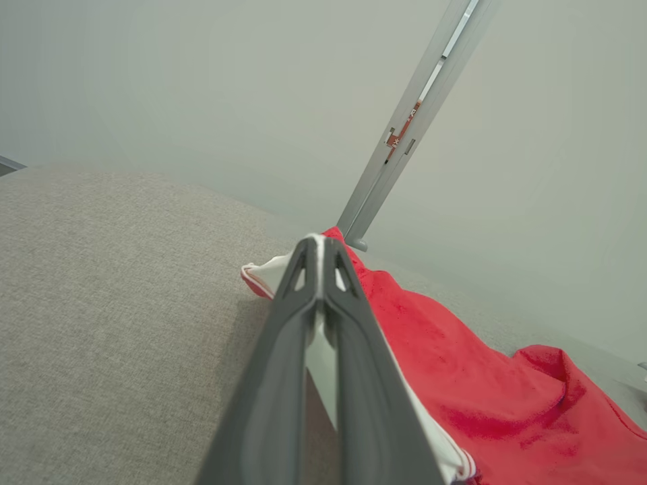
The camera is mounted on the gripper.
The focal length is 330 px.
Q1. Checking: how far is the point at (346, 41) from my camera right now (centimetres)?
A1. 60.3 centimetres

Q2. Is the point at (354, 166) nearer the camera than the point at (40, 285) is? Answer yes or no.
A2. no

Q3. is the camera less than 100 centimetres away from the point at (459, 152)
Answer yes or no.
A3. yes

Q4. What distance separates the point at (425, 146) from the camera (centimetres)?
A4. 69.2 centimetres

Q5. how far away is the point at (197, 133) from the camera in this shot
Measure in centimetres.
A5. 69.9 centimetres

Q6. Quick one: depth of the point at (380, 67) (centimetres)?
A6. 62.3 centimetres

